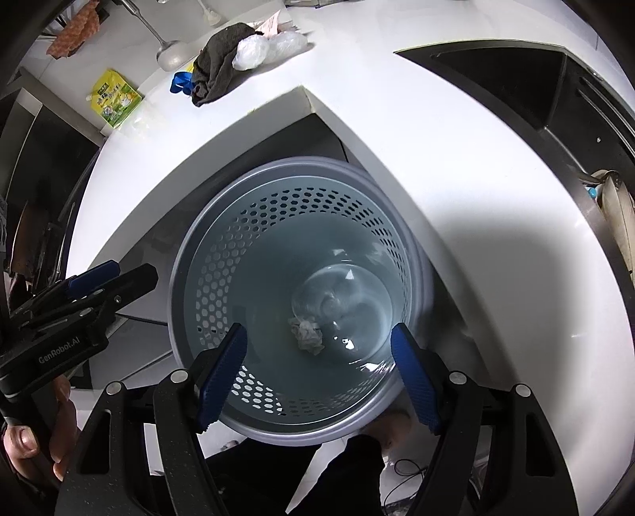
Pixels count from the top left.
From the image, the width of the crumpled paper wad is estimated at 4.5 cm.
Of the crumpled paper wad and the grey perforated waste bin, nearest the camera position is the grey perforated waste bin.
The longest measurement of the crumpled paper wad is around 7.1 cm.
